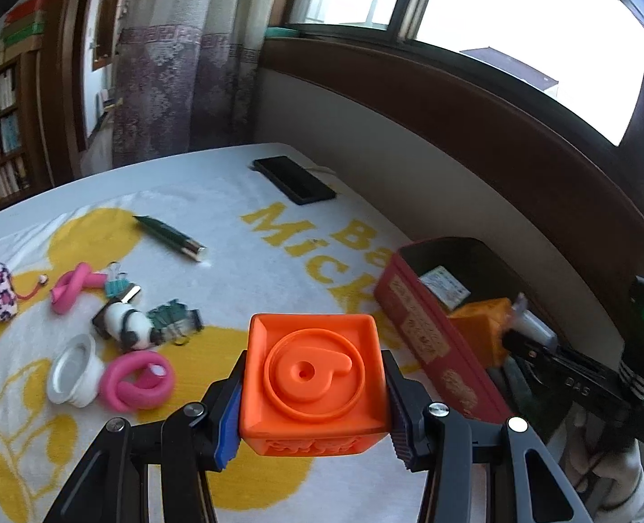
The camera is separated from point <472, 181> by 13 inches.
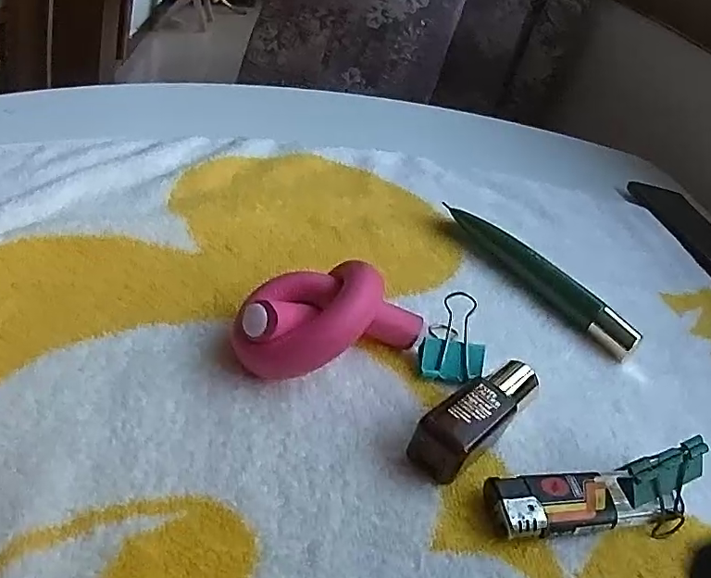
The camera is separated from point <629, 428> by 9 inches.
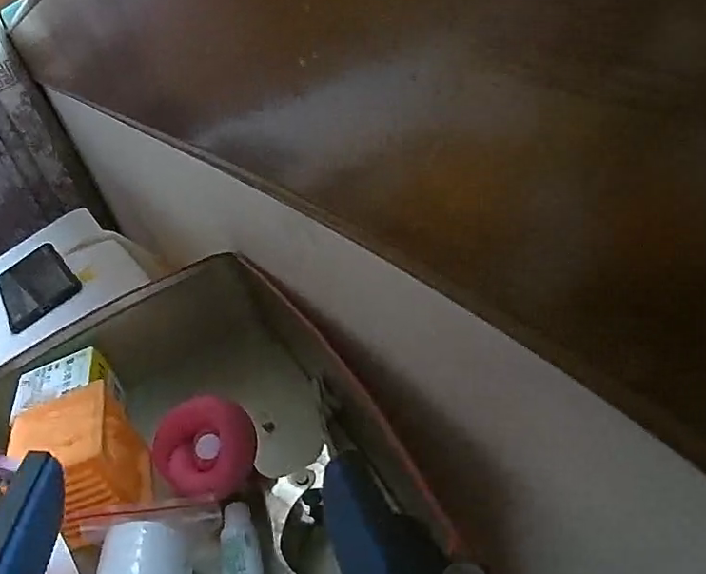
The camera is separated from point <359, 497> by 4 inches.
